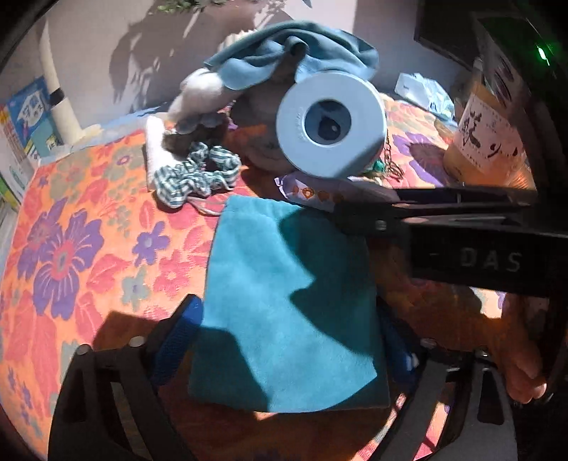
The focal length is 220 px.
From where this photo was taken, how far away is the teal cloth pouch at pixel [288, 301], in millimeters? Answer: The depth is 108 millimeters.
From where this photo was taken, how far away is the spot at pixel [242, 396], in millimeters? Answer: The depth is 79 millimeters.
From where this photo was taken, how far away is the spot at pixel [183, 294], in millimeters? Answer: The depth is 114 millimeters.
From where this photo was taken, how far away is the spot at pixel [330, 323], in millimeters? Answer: The depth is 100 millimeters.
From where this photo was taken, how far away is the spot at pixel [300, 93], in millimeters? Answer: The depth is 104 millimeters.
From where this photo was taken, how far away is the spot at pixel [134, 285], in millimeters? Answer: The depth is 115 millimeters.
